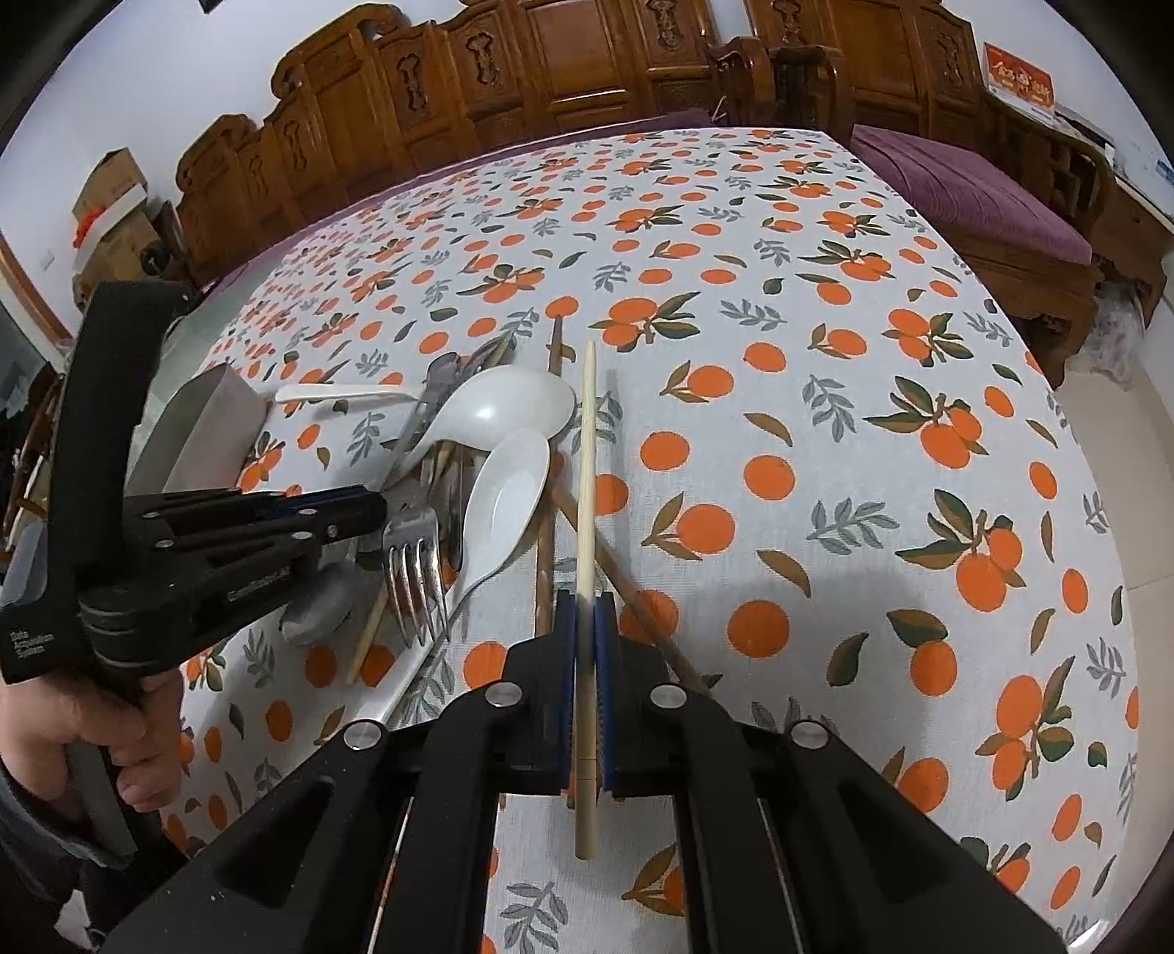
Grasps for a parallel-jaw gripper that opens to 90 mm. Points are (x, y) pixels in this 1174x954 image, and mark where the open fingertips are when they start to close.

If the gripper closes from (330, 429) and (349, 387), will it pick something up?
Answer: Yes

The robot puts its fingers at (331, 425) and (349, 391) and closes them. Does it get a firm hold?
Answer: Yes

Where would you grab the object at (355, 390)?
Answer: [[319, 445], [358, 375]]

